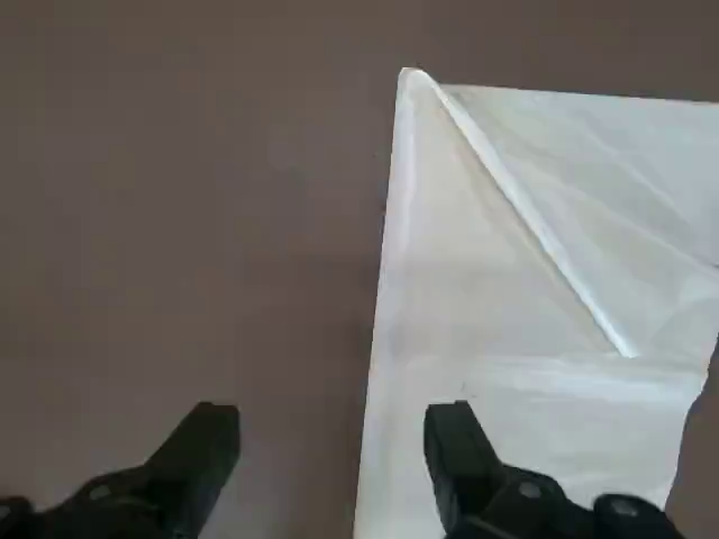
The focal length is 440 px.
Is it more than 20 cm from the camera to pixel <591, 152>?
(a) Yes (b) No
(a)
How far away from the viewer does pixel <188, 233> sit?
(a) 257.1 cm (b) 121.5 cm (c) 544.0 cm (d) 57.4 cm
(d)
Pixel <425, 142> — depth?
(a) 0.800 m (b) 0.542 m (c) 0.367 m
(b)
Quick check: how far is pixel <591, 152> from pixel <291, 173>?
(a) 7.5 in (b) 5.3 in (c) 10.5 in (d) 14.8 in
(d)
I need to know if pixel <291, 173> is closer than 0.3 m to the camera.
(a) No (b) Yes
(a)
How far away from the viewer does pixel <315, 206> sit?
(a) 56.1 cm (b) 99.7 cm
(a)
